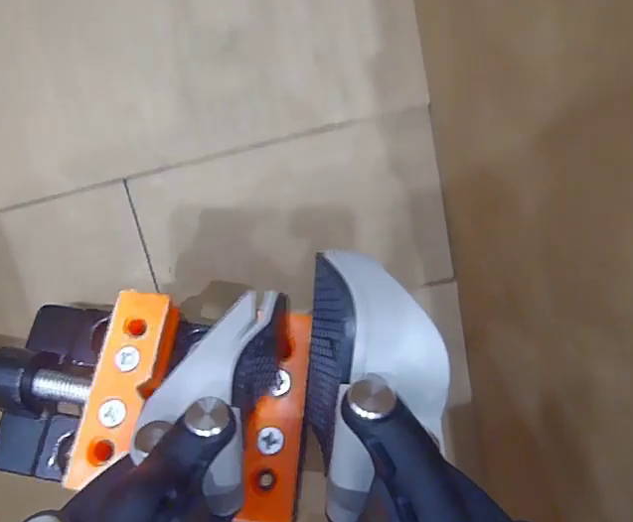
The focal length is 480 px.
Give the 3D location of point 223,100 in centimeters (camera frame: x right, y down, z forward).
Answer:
(-3.3, -5.3, 16.7)

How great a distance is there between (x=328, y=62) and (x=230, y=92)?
0.116 feet

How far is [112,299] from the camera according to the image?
18.4 centimetres

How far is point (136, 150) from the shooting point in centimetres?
17.0

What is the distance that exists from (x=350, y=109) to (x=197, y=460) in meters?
0.127

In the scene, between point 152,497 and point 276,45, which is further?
point 276,45

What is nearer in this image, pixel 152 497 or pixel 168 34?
pixel 152 497

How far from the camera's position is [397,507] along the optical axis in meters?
0.076

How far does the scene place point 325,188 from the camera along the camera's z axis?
17.4 cm

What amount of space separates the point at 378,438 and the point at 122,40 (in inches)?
6.03

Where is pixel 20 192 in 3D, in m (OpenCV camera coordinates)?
(-0.113, -0.024, 0.174)

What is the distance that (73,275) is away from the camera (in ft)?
0.597

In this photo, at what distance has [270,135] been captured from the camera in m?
0.170

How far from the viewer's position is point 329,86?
0.545 ft

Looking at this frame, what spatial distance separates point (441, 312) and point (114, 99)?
0.466ft

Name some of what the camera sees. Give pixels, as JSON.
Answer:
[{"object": "small vise", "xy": [77, 391]}]

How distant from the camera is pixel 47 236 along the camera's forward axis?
7.02 inches

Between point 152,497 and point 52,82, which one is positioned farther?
point 52,82
